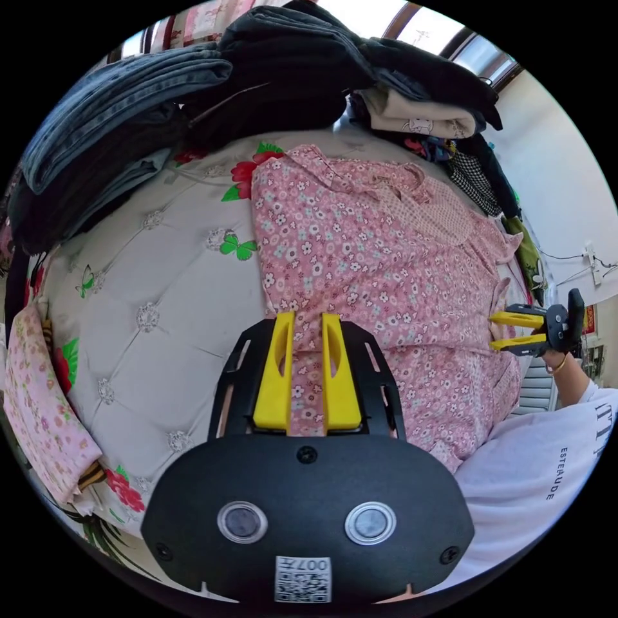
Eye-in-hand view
Question: Compute the depth of the spot at pixel x=309, y=177 in camera coordinates. Measure in centimeters.
Answer: 21.8

Question: Please determine how far apart the spot at pixel x=309, y=177 and the spot at pixel x=154, y=310 are. Measure in centimeters.
Answer: 26.9

Question: need distance the spot at pixel x=164, y=310 to the spot at pixel x=360, y=226
Measure in centimeters.
Answer: 26.9

Question: How far away from the viewer does the spot at pixel x=164, y=310 sit, in centimeters?
Answer: 16.9

Question: Give the depth of the spot at pixel x=180, y=216 relative to the camera. Measure in centimeters.
Answer: 19.3

Question: The spot at pixel x=438, y=200 vs the spot at pixel x=360, y=226: is the first one nearer the camera?
Answer: no

Question: Checking: how far is the spot at pixel x=205, y=364 from the spot at pixel x=438, y=200, in centimeters?
Answer: 52.0

Question: the spot at pixel x=205, y=364 further than 10 centimetres from cam
Answer: yes

